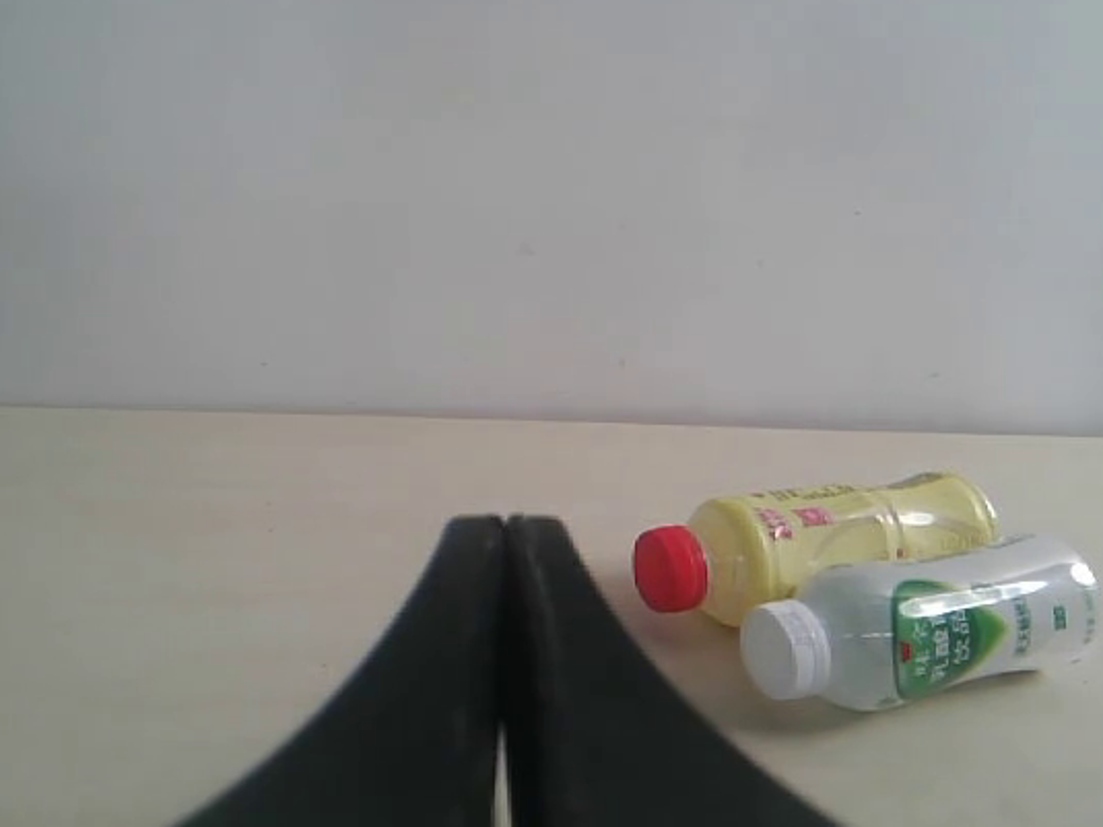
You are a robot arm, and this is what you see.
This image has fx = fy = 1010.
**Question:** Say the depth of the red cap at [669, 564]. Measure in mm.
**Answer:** 491 mm

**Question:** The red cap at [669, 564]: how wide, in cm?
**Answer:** 3.7 cm

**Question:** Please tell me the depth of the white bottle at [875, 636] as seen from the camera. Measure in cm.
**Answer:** 43.6 cm

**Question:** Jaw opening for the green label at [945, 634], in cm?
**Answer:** 4.1 cm

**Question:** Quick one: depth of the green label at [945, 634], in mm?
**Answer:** 446 mm

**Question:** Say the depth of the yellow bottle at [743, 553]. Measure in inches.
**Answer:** 19.2 in

